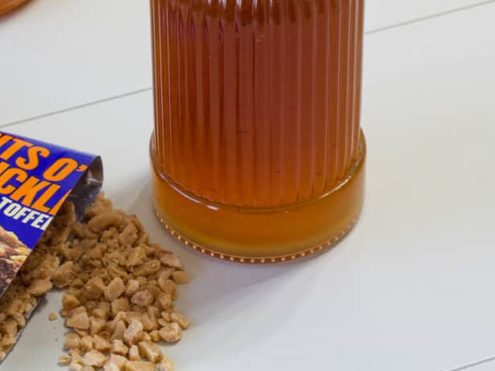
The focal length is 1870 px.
- the glass bottle base seen at <262, 221> len: 68 millimeters
- the glass bottle base seen at <262, 221> observed depth: 641 millimeters
